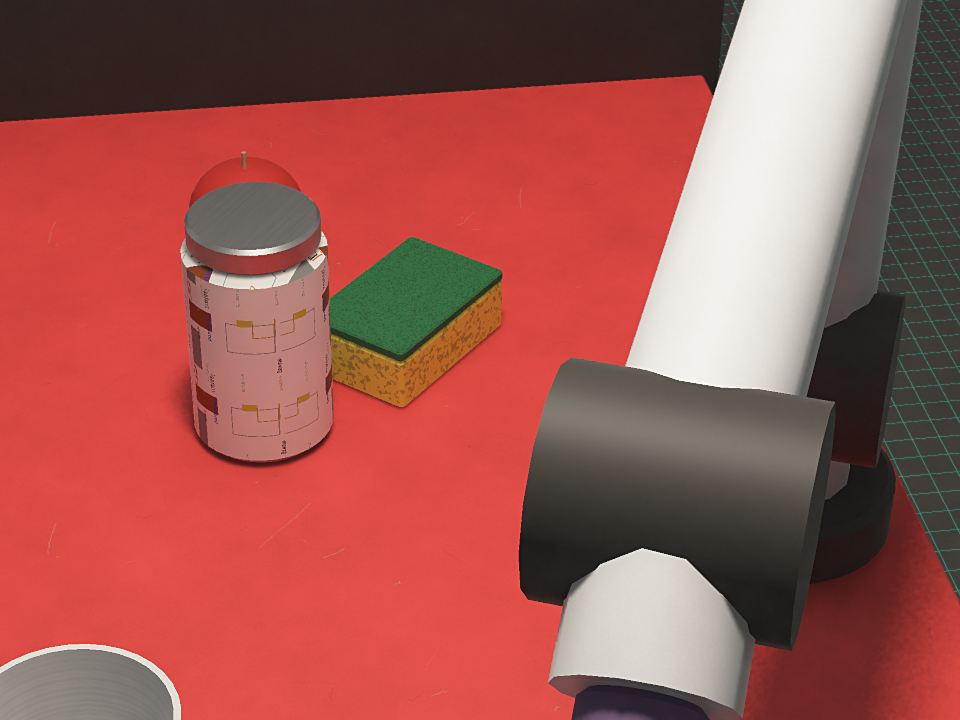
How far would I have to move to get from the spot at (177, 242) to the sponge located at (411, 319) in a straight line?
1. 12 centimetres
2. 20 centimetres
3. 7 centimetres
2
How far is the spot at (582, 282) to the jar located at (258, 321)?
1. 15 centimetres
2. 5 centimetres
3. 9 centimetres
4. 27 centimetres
4
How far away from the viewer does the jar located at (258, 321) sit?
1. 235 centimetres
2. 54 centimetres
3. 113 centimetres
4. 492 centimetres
3
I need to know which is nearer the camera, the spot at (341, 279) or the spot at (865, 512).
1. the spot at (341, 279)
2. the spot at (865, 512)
2
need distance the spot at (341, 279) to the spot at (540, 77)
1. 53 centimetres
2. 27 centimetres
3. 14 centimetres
2
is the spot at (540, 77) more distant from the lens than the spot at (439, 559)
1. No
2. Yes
2
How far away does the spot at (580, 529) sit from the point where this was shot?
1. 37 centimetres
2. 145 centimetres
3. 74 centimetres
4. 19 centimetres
3
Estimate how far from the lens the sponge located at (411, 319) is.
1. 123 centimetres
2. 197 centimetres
1
